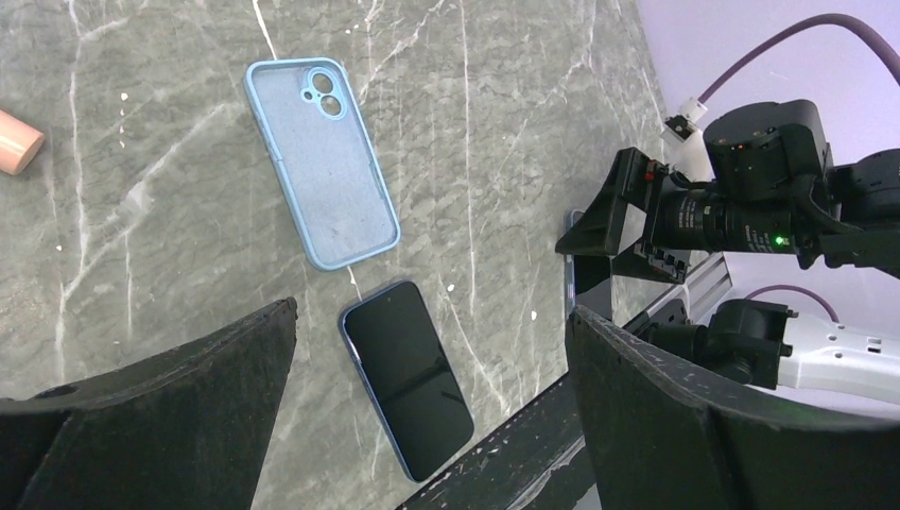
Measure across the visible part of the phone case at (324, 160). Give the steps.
Physical size ≈ 15.5 cm
Opposite edges: (287, 60), (362, 260)
Size in pixels = √((362 - 287)² + (260 - 60)²) = 214 px
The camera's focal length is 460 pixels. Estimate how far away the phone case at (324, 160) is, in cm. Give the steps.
Depth = focal length · physical size / size in pixels = 460 · 15.5 / 214 = 33.3 cm
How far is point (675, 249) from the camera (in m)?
0.434
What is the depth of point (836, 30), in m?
0.573
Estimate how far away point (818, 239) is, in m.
0.339
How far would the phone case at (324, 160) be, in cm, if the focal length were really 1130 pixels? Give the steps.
Depth = focal length · physical size / size in pixels = 1130 · 15.5 / 214 = 81.8 cm
